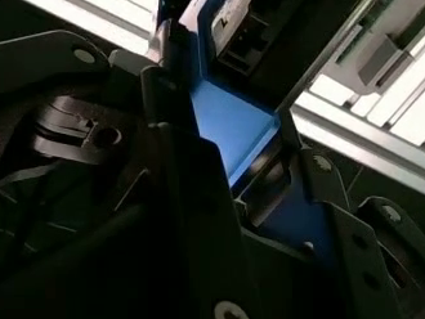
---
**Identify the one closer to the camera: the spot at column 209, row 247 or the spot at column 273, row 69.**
spot at column 209, row 247

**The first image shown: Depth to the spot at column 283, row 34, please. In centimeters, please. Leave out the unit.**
12.5

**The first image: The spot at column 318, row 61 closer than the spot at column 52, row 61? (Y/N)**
N

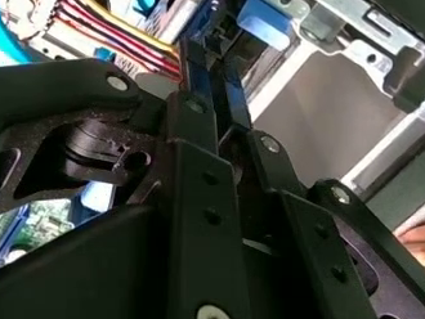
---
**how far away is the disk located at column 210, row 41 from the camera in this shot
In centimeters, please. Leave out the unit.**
16.4

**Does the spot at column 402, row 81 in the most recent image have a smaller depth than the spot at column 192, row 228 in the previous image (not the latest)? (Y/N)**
N

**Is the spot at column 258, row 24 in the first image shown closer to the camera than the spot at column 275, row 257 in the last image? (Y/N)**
N

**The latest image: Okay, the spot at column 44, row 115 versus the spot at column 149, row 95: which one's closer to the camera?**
spot at column 44, row 115

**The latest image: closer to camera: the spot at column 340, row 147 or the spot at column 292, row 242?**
spot at column 292, row 242

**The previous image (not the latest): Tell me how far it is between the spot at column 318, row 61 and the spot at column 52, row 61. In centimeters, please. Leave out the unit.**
6.5

